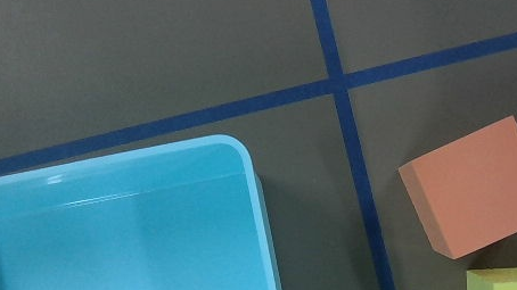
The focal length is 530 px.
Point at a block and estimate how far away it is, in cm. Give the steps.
Position in the image: (476, 190)
Endpoints: (455, 142), (499, 239)
Apparent size = sqrt((499 - 455)^2 + (239 - 142)^2) = 107 px
Physical size: about 6.0 cm
Distance from the camera = focal length * physical size / apparent size = 530 * 6.0 / 107 = 29.7 cm
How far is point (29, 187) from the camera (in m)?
0.277
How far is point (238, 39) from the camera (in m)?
0.357
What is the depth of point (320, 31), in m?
0.356
